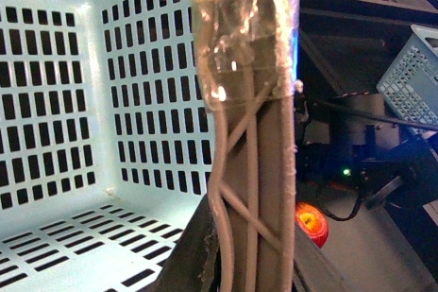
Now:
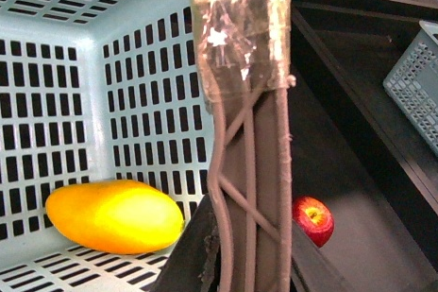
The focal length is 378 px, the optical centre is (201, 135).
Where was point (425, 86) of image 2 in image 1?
[418, 89]
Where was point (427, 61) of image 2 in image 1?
[419, 65]
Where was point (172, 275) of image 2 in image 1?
on the gripper
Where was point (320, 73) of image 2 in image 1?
[313, 77]
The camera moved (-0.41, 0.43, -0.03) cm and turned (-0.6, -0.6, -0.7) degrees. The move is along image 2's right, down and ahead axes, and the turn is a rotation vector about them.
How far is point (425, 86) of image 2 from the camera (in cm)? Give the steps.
Match in image 1: (418, 89)
Lens distortion: small
With the camera's turn undone = (418, 89) rotated by (0.6, 0.6, 0.7) degrees = (424, 87)
Disparity in x = 424 − 425 = -1 px, too small to triangulate
Estimated depth ≈ 99.6 cm
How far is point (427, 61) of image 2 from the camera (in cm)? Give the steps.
Match in image 1: (419, 65)
Lens distortion: small
With the camera's turn undone = (419, 65) rotated by (0.6, 0.6, 0.7) degrees = (426, 63)
Disparity in y = 63 − 61 = 2 px, too small to triangulate
Estimated depth ≈ 99.1 cm
